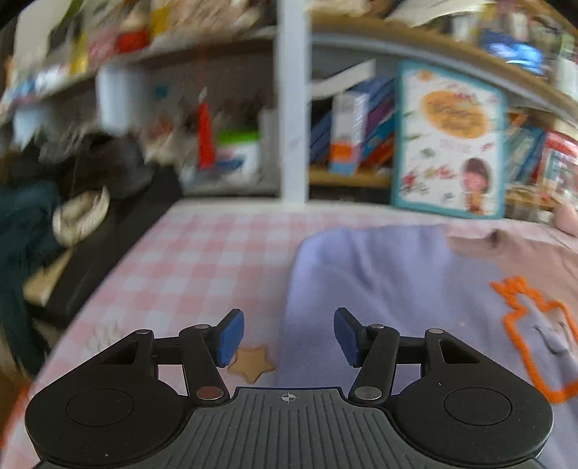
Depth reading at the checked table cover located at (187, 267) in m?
0.290 meters
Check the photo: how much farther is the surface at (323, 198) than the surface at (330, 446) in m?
0.452 meters
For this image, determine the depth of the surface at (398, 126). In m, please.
0.410 meters
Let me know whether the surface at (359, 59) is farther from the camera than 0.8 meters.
nope
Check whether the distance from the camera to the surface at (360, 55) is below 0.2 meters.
nope
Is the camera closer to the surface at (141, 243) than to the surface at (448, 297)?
nope
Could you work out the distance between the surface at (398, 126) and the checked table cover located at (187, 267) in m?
0.403 meters
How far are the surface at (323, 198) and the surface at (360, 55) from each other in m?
0.379 meters
